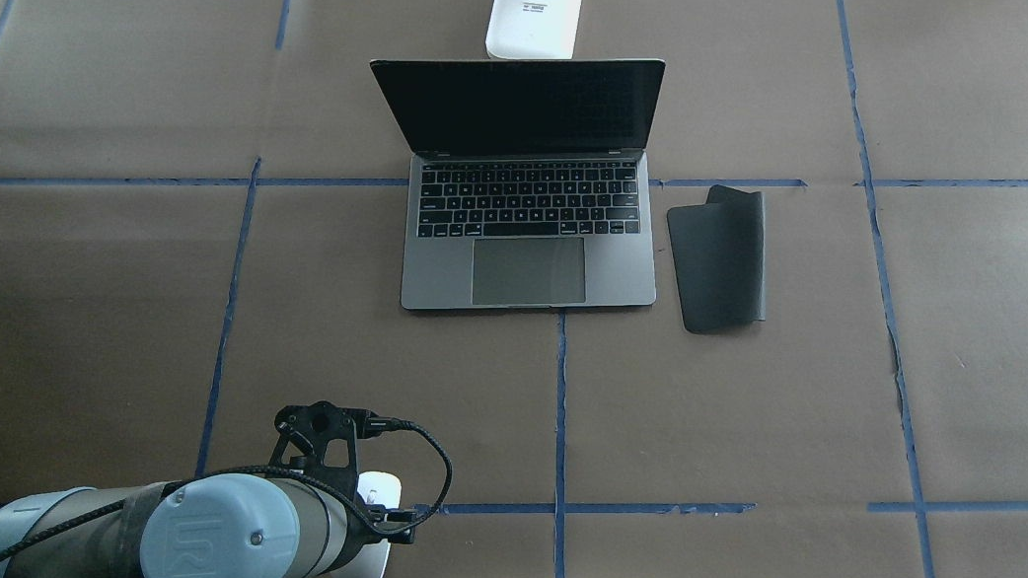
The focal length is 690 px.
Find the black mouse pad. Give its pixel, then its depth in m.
(719, 242), 0.862 m
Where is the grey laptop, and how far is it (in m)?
(528, 186), 0.890 m
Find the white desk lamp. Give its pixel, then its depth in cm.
(534, 13), 96.9 cm
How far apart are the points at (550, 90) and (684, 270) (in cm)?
30.3
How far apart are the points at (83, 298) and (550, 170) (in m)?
0.588
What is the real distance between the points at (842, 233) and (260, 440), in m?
0.739
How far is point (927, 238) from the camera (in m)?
0.871
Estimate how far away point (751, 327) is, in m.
0.828
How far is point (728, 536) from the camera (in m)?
0.747
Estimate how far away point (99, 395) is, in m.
0.794
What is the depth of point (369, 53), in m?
0.967
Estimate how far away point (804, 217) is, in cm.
88.5
